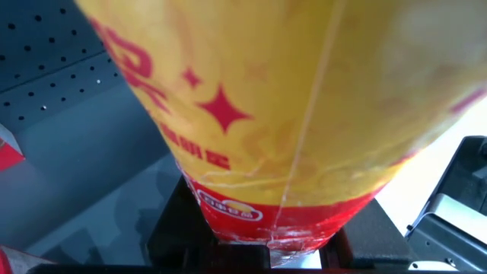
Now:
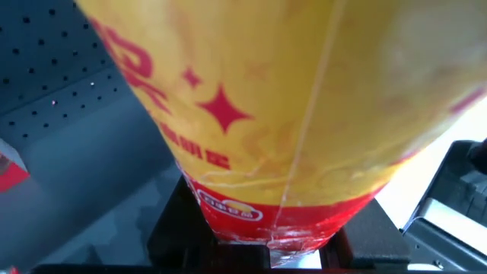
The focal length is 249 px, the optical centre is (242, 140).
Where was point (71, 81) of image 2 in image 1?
[70, 62]
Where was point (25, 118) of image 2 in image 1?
[21, 99]
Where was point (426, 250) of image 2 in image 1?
[437, 247]
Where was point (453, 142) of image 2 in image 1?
[464, 138]
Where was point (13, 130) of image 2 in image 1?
[8, 111]
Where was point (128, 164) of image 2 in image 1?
[128, 148]
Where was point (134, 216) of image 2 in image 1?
[132, 201]
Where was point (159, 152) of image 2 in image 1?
[160, 137]
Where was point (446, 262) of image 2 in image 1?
[458, 259]
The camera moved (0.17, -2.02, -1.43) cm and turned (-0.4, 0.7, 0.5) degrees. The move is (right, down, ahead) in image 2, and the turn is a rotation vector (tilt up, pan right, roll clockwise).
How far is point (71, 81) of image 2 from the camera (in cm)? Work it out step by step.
Match in image 1: (70, 62)
Lens distortion: small
Corrected for the turn = (70, 62) rotated by (0.4, -0.7, -0.5) degrees = (64, 61)
Parallax in y = 61 - 81 = -20 px
Pixels from centre = 61 - 140 = -79 px
Depth = (focal length * move down - pixels from centre * move ahead) / parallax = (249 * (-2.02) - (-79) * (-1.43)) / (-20) = (-502.98 - 112.97) / (-20) = -615.95 / (-20) = 30.8 cm
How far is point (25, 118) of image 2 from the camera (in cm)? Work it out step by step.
Match in image 1: (21, 99)
Lens distortion: small
Corrected for the turn = (21, 99) rotated by (0.4, -0.7, -0.5) degrees = (15, 99)
Parallax in y = 99 - 118 = -19 px
Pixels from centre = 99 - 140 = -41 px
Depth = (focal length * move down - pixels from centre * move ahead) / parallax = (249 * (-2.02) - (-41) * (-1.43)) / (-19) = (-502.98 - 58.63) / (-19) = -561.61 / (-19) = 29.6 cm
